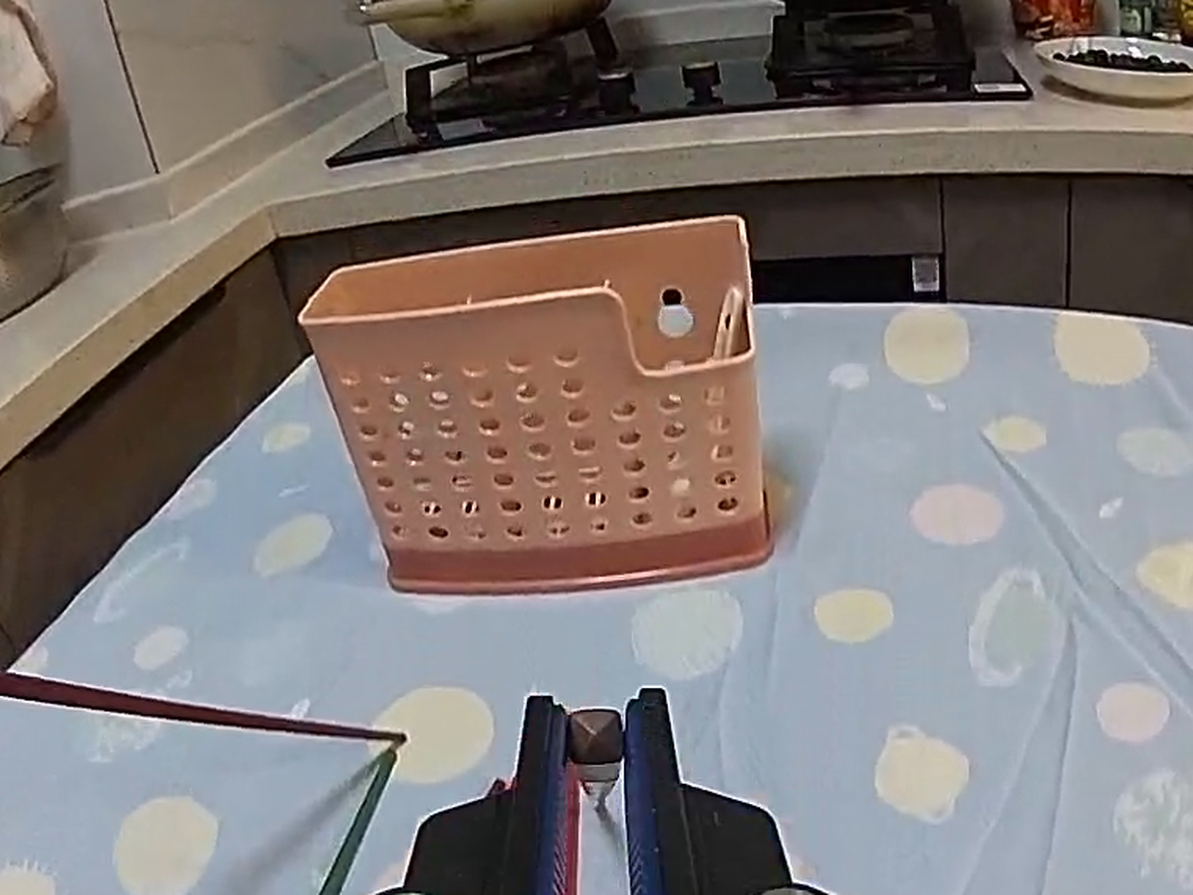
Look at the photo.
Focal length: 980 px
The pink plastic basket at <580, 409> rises 14 centimeters from the work surface.
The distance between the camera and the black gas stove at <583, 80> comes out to 111 centimeters.
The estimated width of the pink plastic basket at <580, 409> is 18 centimeters.
